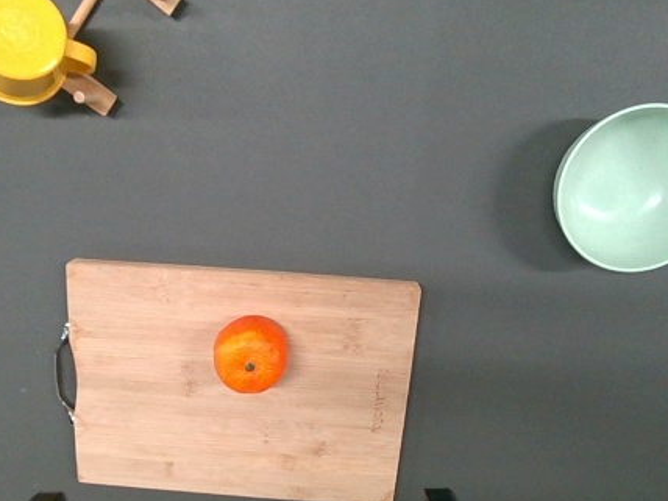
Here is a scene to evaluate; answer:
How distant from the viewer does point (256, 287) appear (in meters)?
0.555

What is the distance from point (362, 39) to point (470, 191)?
161 mm

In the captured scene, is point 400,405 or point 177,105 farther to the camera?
point 400,405

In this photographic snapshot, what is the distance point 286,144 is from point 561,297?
29.1 centimetres

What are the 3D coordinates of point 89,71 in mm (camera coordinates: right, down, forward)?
(-195, -143, 479)

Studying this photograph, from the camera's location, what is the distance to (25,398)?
1.905 ft

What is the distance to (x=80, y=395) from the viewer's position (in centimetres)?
57.2

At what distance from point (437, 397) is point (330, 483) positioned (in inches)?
5.52

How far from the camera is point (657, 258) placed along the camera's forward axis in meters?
0.529

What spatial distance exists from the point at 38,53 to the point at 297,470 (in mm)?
437

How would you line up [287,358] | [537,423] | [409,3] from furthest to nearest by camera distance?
[537,423] → [287,358] → [409,3]

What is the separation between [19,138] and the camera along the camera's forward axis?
1.738 ft

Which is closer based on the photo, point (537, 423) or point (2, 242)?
point (2, 242)

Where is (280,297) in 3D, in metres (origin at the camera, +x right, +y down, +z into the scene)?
(-0.050, 0.044, 0.557)

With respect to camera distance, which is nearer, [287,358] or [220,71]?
[220,71]

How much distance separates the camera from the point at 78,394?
1.873ft

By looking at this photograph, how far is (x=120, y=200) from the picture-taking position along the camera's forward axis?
0.545 metres

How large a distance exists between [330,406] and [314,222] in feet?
0.589

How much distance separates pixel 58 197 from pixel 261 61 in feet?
0.725

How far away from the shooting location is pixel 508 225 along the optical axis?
56.5cm

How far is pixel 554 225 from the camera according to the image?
0.566m

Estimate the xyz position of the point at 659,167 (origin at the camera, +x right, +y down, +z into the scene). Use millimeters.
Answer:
(276, -69, 544)

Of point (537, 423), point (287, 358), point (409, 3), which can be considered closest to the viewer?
point (409, 3)
